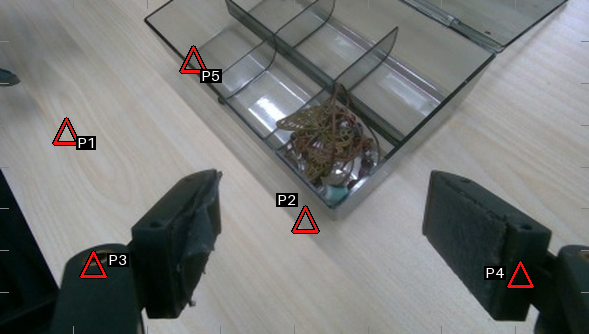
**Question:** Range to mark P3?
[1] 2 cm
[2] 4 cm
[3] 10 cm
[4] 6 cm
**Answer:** [4] 6 cm

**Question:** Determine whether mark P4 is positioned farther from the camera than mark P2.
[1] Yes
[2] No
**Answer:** [2] No

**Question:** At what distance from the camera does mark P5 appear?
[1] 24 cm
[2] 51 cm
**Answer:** [1] 24 cm

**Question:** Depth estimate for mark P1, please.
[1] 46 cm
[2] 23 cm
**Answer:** [2] 23 cm

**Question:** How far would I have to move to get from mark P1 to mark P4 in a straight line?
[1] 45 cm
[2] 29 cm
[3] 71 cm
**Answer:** [2] 29 cm

